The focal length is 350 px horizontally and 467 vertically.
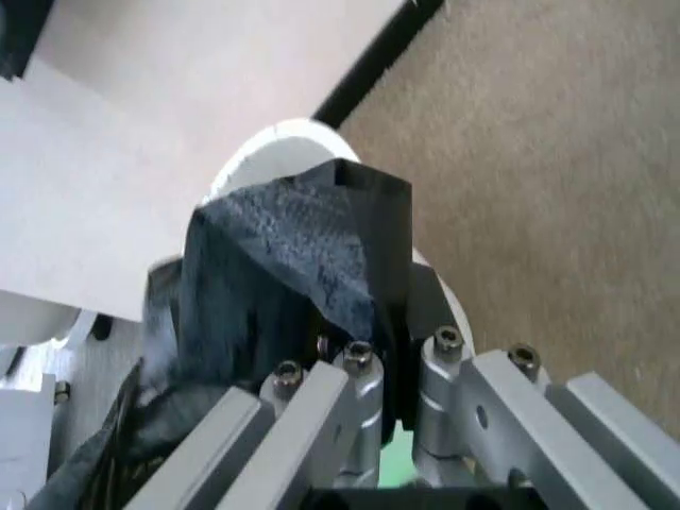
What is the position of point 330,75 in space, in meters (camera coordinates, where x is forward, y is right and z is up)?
(0.575, -0.007, 0.231)

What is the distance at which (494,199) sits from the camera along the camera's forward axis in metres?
0.44

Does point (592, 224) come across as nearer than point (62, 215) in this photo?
Yes

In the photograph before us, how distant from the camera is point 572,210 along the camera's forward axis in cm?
37.9

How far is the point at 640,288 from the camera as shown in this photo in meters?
0.33

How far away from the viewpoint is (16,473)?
3.127ft

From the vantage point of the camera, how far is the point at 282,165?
31.9 centimetres

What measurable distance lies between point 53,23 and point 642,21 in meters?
0.69

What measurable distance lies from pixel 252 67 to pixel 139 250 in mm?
369

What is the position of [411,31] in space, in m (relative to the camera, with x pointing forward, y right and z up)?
(0.554, 0.125, 0.279)

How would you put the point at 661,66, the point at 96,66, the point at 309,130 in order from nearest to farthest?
the point at 309,130 < the point at 661,66 < the point at 96,66

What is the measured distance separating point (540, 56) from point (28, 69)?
0.66 m

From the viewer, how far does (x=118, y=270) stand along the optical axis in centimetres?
69.5

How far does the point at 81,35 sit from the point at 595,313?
65.2 centimetres

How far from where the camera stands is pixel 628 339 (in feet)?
1.07

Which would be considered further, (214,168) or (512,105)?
(214,168)

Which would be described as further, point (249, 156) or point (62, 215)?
point (62, 215)

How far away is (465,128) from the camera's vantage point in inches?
18.97

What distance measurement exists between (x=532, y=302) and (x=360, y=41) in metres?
0.39

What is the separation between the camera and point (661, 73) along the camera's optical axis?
35.1cm

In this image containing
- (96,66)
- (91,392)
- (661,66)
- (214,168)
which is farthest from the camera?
(91,392)

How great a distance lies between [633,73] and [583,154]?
0.08 meters

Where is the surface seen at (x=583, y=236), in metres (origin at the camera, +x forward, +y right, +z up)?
(0.366, 0.271, 0.018)
